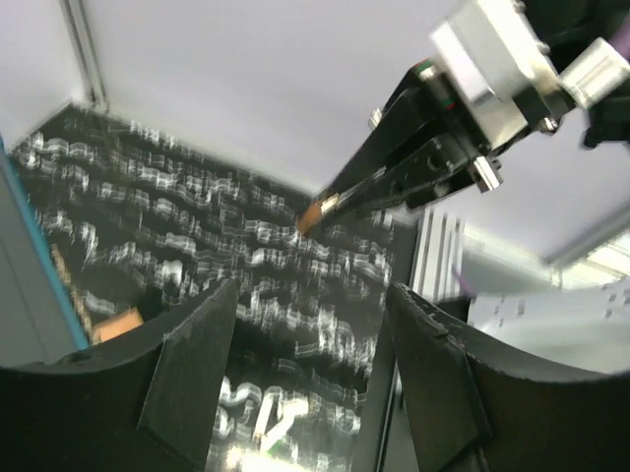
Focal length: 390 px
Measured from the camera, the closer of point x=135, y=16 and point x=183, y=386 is point x=183, y=386.
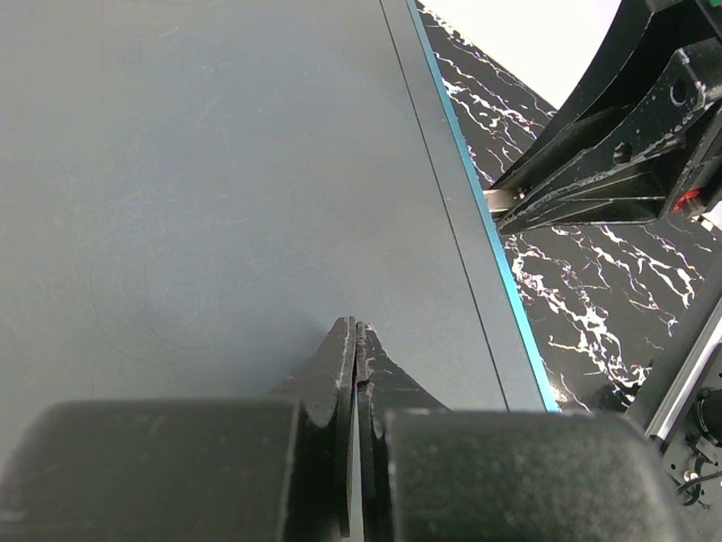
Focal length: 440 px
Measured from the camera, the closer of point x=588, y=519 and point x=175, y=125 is point x=588, y=519.
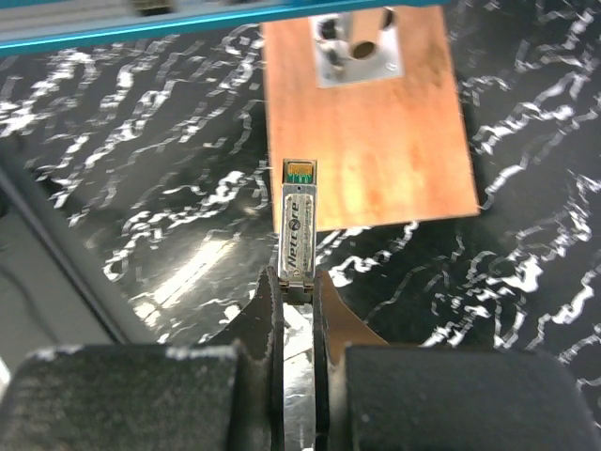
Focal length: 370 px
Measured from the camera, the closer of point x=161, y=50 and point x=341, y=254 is point x=341, y=254.
